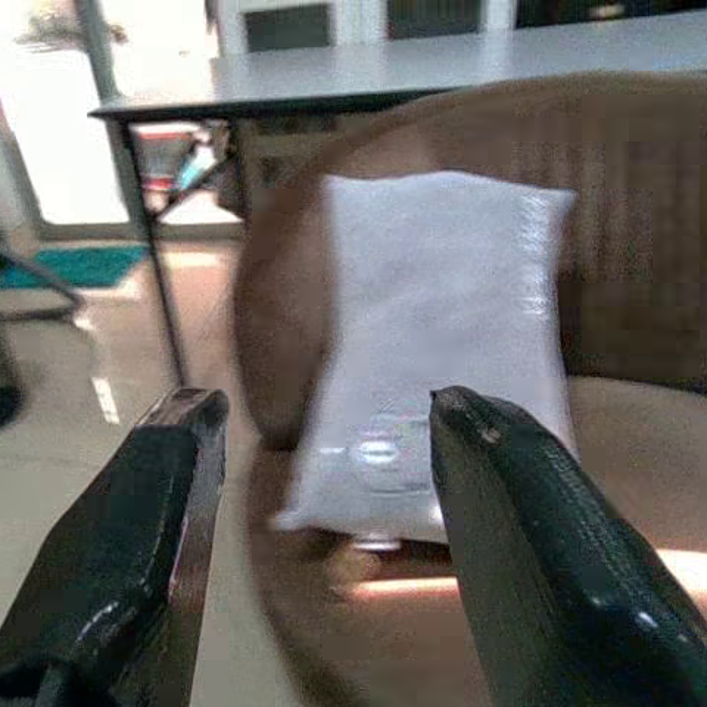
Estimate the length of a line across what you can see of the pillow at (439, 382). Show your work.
Actual size ~ 37.7 cm
Endpoints: (417, 538), (469, 176)
Apparent size = sqrt((469 - 417)**2 + (538 - 176)**2) = 366 px
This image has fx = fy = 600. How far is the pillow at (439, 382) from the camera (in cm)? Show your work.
Distance = focal length * actual size / apparent size = 600 * 37.7 / 366 = 61.8 cm
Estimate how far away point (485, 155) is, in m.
0.786
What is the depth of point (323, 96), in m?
0.941
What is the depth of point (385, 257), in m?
0.614
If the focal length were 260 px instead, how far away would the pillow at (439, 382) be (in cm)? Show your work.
Distance = focal length * actual size / apparent size = 260 * 37.7 / 366 = 26.8 cm
